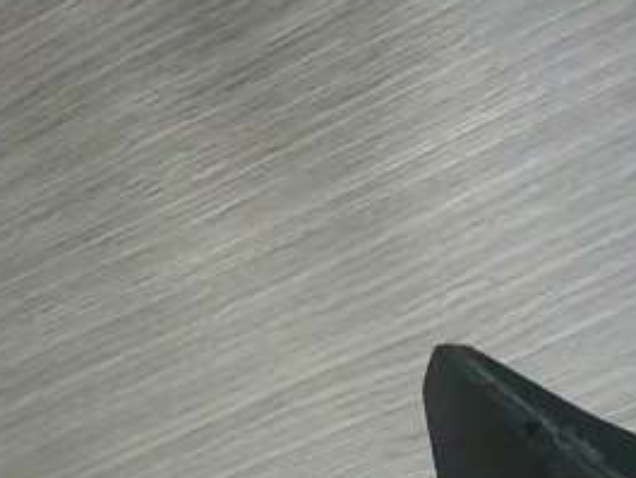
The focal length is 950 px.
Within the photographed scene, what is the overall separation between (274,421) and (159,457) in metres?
0.04

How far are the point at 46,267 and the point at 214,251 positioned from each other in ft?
0.17

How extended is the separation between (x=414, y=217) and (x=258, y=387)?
0.07 m

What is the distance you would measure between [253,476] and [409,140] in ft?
0.39

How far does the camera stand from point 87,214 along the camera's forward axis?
279mm

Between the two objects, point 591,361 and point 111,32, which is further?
point 591,361

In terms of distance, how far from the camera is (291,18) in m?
0.26

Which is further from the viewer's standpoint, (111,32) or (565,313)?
(565,313)

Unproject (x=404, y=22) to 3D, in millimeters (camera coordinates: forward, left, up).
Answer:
(263, -23, 59)

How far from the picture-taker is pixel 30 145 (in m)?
0.27

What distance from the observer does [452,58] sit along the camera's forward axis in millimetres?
266

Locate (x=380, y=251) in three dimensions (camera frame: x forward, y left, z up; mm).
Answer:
(281, -17, -4)

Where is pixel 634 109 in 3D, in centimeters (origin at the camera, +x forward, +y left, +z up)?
(27.0, -8.5, 3.5)

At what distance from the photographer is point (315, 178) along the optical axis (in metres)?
0.28

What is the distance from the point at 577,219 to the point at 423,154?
0.155 ft

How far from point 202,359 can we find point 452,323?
0.08 metres

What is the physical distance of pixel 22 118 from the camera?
271mm

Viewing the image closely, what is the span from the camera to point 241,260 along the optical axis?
283mm

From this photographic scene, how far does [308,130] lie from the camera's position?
0.27 meters

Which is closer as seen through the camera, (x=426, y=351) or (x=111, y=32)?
(x=111, y=32)

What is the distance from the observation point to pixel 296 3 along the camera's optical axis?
0.26 m
